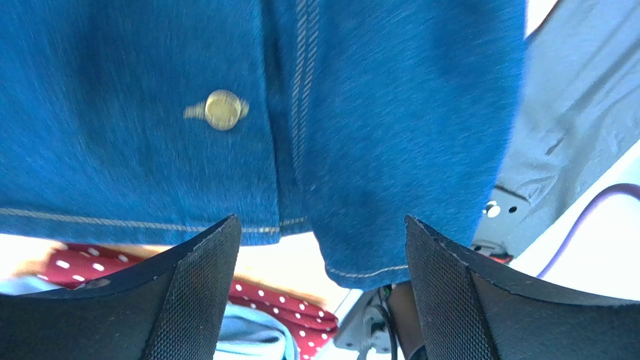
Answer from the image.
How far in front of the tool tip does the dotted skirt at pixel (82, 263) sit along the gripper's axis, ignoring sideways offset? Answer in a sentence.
Ignoring sideways offset, the dotted skirt at pixel (82, 263) is ahead of the fingertips along the gripper's pointing direction by 0.6cm.
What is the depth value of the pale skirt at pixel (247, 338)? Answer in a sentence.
Along the camera's viewing axis, the pale skirt at pixel (247, 338) is 22.4cm out.
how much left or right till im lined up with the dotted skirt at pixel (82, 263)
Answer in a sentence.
Centering the tool tip on the dotted skirt at pixel (82, 263) calls for a sideways translation of 14.8cm left.
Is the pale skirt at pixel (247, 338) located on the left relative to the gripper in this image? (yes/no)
yes
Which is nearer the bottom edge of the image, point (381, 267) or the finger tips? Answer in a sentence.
Point (381, 267) is nearer the bottom of the image than the finger tips.
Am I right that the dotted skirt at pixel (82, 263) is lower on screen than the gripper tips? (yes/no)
Yes.
